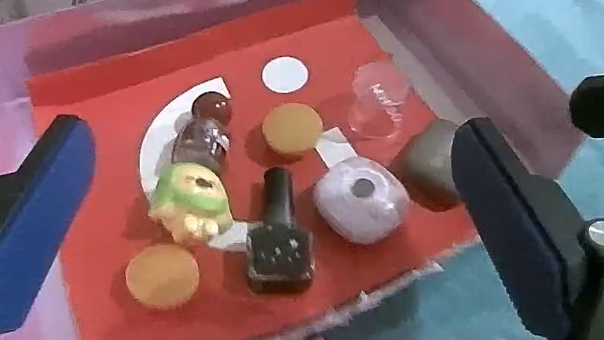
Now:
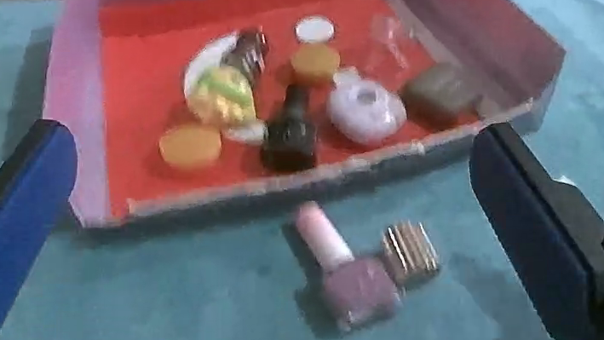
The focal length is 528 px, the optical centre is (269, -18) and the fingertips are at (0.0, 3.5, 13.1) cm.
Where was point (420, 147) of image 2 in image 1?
[435, 266]
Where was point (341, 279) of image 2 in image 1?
out of view
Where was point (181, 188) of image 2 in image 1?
out of view
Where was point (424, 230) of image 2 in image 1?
out of view
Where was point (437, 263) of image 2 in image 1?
out of view
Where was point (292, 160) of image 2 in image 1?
[286, 288]
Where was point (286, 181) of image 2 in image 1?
[285, 336]
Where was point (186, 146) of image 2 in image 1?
[159, 282]
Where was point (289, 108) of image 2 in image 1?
[272, 209]
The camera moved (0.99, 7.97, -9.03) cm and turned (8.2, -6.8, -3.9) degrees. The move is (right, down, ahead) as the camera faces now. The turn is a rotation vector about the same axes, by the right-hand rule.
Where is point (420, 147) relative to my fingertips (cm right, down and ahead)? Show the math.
In image 1: (435, 266)
Lens distortion: too large to triangulate
Depth ≈ 27.8 cm
Right of the camera ≈ 8.5 cm
Down from the camera ≈ 9.3 cm
From the fingertips = (right, down, depth) - fingertips = (8.5, 9.3, 27.8) - (0.0, 3.5, 13.1) = (8.5, 5.8, 14.7) cm
Between the fingers? no
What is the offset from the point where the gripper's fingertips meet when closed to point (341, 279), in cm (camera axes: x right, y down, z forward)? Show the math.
In image 1: out of view, so can't triangulate
Depth ≈ 22.4 cm
Right of the camera ≈ 3.5 cm
Down from the camera ≈ 14.3 cm
From the fingertips = (right, down, depth) - fingertips = (3.5, 14.3, 22.4) - (0.0, 3.5, 13.1) = (3.5, 10.8, 9.3) cm
Between the fingers? no
